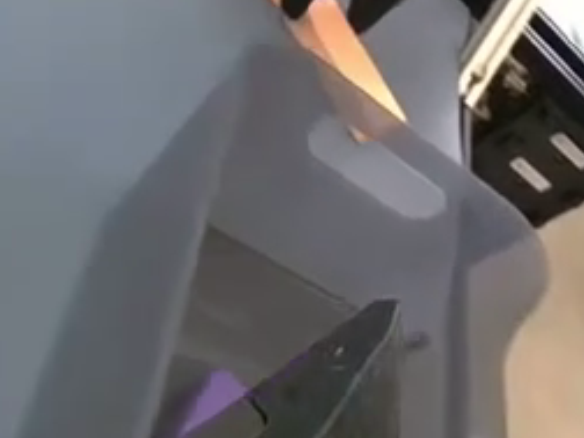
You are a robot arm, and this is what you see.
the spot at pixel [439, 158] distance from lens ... 0.252m.
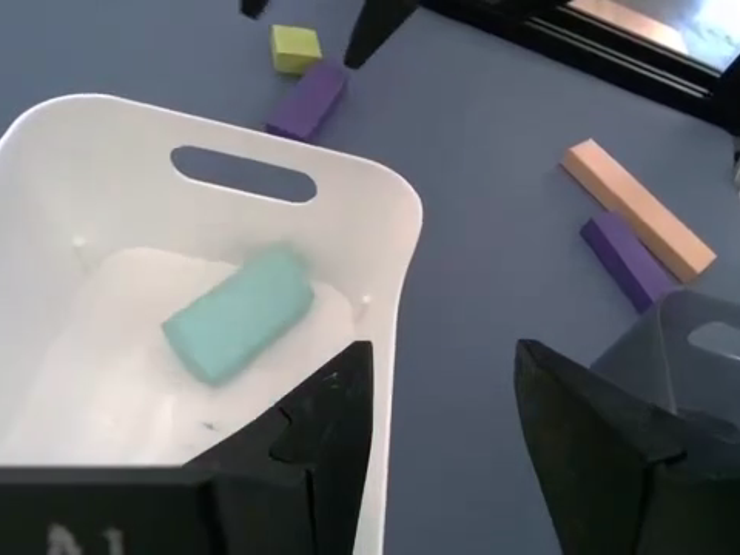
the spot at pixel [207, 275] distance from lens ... 0.239m.
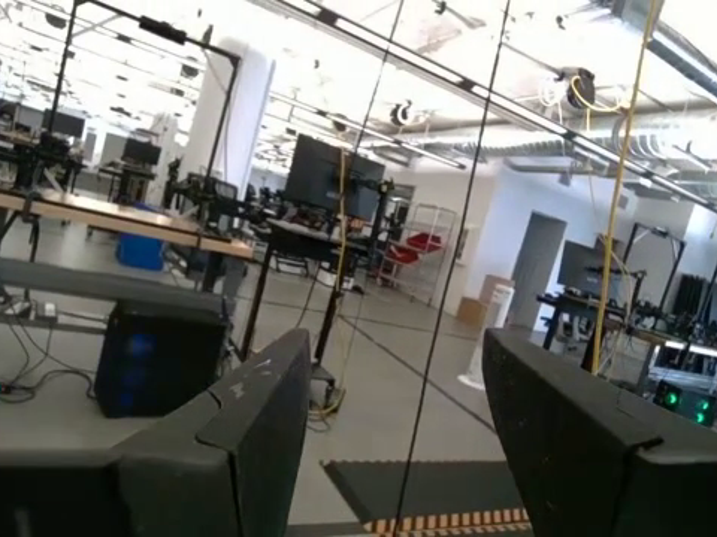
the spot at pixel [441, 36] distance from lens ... 4.707m.
